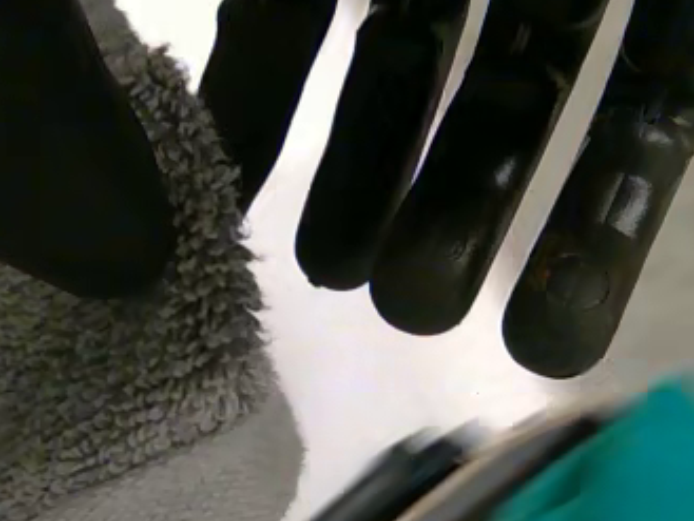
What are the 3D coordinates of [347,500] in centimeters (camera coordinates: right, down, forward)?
(0.0, 10.9, 36.9)

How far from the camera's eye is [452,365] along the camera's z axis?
52.7cm

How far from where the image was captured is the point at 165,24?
43.5cm

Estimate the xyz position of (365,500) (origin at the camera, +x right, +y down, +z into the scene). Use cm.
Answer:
(0.8, 10.8, 36.5)

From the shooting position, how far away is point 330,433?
393 millimetres

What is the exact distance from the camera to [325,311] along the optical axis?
43.9cm

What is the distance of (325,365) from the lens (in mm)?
417

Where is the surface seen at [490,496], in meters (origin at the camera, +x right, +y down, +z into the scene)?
(0.052, 0.086, 0.296)

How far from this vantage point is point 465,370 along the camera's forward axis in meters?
0.538

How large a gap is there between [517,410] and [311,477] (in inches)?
9.81

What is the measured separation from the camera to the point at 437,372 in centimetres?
50.7

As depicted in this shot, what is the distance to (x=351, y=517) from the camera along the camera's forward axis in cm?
34.9

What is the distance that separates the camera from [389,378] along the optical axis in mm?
459
